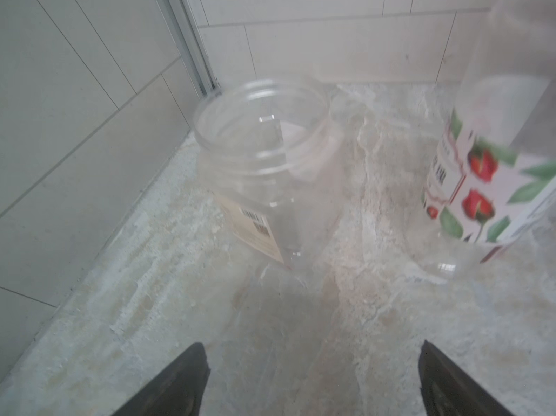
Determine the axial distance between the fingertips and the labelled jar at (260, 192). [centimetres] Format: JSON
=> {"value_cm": 6.4}
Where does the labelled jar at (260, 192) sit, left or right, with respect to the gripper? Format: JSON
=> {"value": "left"}
